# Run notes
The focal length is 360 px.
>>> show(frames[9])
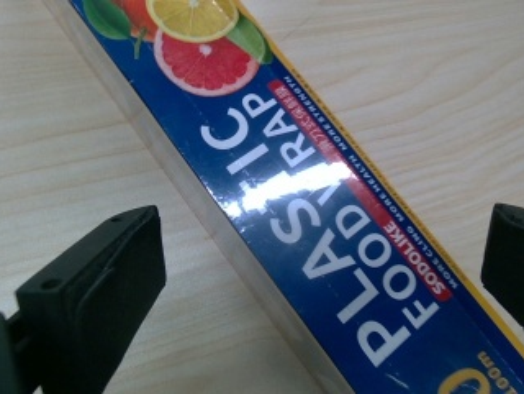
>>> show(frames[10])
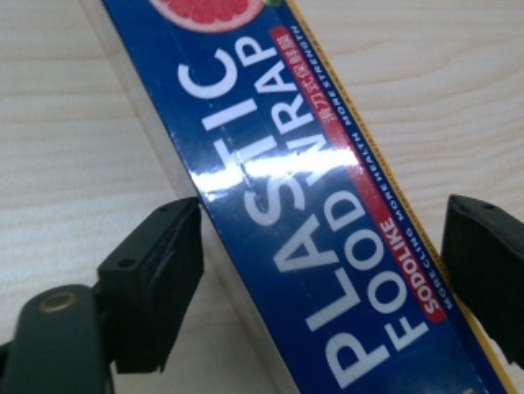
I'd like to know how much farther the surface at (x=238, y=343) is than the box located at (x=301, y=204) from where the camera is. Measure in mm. about 41mm
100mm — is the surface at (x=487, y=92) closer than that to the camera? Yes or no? no
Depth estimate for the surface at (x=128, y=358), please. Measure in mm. about 69mm
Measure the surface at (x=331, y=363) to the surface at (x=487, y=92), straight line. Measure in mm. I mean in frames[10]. about 175mm
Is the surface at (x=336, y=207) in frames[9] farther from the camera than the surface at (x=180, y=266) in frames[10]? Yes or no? yes
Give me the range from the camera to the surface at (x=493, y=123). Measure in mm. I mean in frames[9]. about 195mm
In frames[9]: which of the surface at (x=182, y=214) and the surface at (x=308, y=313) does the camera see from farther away the surface at (x=182, y=214)
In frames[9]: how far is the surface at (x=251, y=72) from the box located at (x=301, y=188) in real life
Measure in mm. about 41mm
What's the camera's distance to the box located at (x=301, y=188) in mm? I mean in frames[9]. about 105mm
